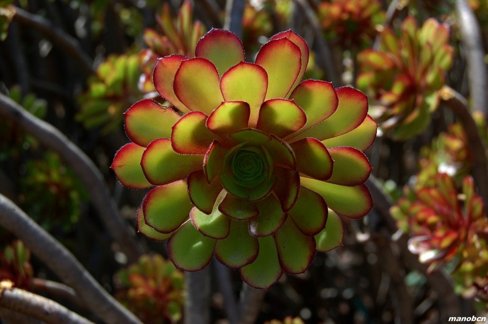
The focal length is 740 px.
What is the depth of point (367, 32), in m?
0.879
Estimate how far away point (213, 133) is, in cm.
44.3
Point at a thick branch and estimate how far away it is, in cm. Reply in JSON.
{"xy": [413, 259], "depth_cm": 72.2}
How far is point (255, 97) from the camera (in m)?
0.440
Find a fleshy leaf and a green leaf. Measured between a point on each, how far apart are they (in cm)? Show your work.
Fleshy leaf: at (341, 116), depth ≈ 44.6 cm
Green leaf: at (342, 197), depth ≈ 45.9 cm
Difference across the image ≈ 4.9 cm
Depth difference = 45.9 − 44.6 = 1.3 cm
Straight-line distance = √(difference across the image² + depth difference²) = √(4.9² + 1.3²) = 5.1 cm
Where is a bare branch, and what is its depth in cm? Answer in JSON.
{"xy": [57, 38], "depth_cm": 88.0}
